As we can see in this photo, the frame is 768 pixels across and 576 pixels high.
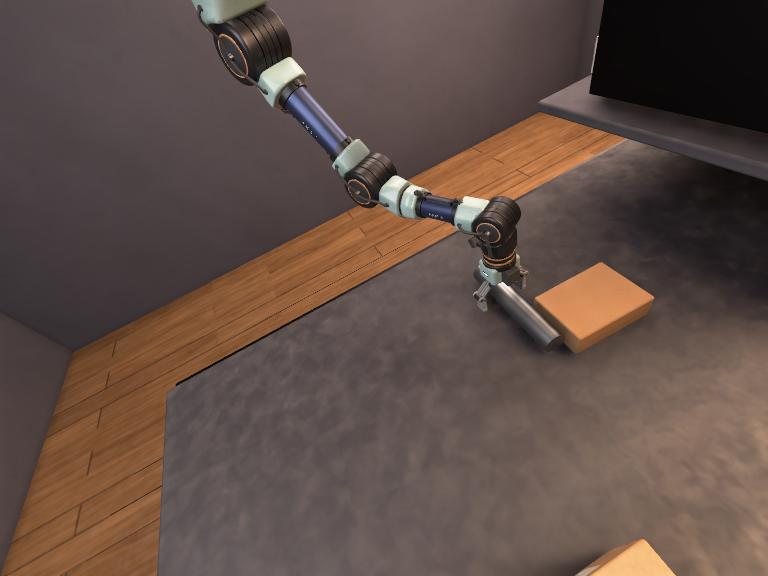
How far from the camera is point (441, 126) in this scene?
2.594 metres

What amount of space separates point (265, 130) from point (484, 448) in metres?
2.190

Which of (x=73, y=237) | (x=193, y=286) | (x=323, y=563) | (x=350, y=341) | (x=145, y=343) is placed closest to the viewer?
(x=323, y=563)

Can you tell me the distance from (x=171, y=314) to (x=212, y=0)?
2.347 meters

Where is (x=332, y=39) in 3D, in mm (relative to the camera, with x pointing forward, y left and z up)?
(1964, 306, 1477)

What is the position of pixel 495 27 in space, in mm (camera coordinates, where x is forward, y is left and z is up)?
(2313, -781, 1824)

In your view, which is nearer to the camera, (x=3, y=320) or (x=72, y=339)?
(x=3, y=320)

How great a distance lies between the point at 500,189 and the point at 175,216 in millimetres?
2221

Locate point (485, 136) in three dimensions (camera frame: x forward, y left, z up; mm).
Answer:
(2820, -866, 1293)

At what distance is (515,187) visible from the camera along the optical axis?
2.309m

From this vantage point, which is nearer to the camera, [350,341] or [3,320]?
[350,341]

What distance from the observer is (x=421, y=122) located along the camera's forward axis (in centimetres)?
250.6

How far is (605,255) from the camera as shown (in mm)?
821

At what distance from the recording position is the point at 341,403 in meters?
0.752

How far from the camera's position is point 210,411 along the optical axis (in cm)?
83.6

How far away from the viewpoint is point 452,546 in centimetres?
53.4

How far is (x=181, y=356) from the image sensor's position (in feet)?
6.915

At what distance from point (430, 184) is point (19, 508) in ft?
10.166

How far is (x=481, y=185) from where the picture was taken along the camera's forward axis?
2432 mm

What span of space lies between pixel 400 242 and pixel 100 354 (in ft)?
7.441

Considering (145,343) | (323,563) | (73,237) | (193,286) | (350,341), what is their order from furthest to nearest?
(193,286) → (145,343) → (73,237) → (350,341) → (323,563)

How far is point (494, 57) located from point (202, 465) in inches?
116.72

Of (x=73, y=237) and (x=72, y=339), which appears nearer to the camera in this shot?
(x=73, y=237)
